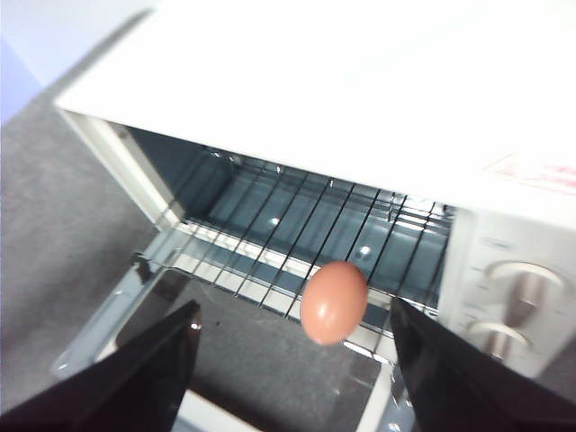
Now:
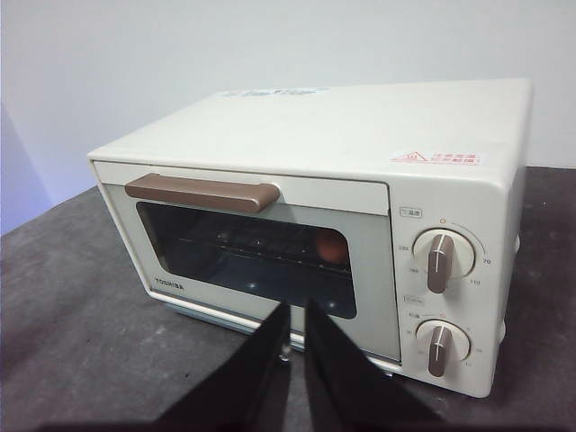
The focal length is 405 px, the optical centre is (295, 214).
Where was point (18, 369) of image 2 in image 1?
[44, 314]
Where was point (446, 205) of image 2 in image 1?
[550, 249]
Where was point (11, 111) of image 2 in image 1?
out of view
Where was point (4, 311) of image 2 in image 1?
[13, 243]
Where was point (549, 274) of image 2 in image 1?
out of view
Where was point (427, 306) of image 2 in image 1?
[488, 313]
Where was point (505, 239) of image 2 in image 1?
out of view
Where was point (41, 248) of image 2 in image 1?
[33, 159]
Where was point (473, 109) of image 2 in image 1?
out of view
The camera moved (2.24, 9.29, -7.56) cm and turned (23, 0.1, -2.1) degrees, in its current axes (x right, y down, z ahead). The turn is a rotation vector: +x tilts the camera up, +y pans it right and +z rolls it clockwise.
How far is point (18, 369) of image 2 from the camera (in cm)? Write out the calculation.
Match in image 1: (44, 314)
Lens distortion: small
With the camera's turn undone = (44, 314) rotated by (-23, -0.1, 2.1) degrees = (-17, 505)
Disparity in y = 505 - 369 = 136 px
Pixels from centre = 505 - 214 = 291 px
Depth = (focal length * move down - pixels from centre * move ahead) / disparity = (405 * 9.29 - 291 * (-7.56)) / 136 = (3762.45 - (-2199.96)) / 136 = 5962.41 / 136 = 43.8 cm
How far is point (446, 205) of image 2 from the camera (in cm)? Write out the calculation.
Match in image 1: (550, 249)
Lens distortion: small
With the camera's turn undone = (550, 249) rotated by (-23, -0.1, 2.1) degrees = (578, 440)
Disparity in y = 440 - 205 = 235 px
Pixels from centre = 440 - 214 = 226 px
Depth = (focal length * move down - pixels from centre * move ahead) / disparity = (405 * 9.29 - 226 * (-7.56)) / 235 = (3762.45 - (-1708.56)) / 235 = 5471.01 / 235 = 23.3 cm
